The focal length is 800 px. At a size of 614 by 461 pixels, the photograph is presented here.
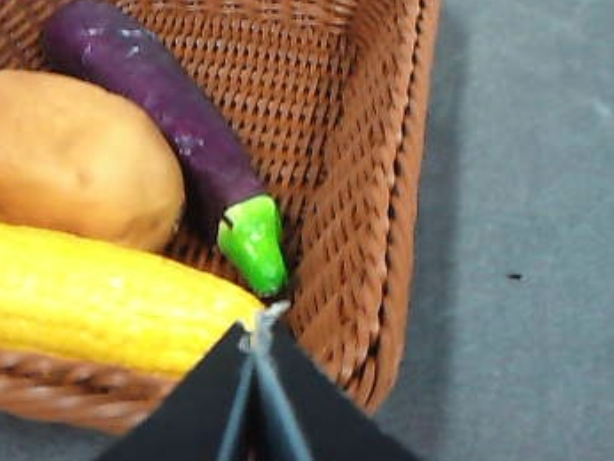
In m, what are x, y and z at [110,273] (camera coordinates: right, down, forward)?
(-0.057, 0.013, 0.230)

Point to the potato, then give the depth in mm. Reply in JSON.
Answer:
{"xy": [52, 158], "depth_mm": 239}

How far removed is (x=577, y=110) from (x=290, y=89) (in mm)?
134

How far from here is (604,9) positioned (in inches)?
17.40

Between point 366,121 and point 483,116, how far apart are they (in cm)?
9.3

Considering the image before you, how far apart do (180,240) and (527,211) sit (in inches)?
5.61

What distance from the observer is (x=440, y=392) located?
27.1cm

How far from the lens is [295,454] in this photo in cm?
9.3

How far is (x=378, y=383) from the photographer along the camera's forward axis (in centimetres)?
19.8

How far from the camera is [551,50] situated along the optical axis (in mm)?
413

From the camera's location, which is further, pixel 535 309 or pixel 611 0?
pixel 611 0

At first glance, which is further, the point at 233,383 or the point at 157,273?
the point at 157,273

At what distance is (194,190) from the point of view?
27.8 centimetres

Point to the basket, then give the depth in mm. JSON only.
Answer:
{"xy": [375, 117], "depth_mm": 288}

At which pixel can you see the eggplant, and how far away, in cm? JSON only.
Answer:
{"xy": [165, 126], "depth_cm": 28.2}

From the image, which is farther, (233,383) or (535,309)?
(535,309)

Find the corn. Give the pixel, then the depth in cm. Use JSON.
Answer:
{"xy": [39, 288], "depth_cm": 22.5}

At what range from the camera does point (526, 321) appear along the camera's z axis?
293 millimetres

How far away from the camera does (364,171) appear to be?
0.267 meters

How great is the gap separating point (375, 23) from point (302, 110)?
58 millimetres

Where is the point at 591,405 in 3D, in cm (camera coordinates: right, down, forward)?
(9.3, 5.7, 27.2)
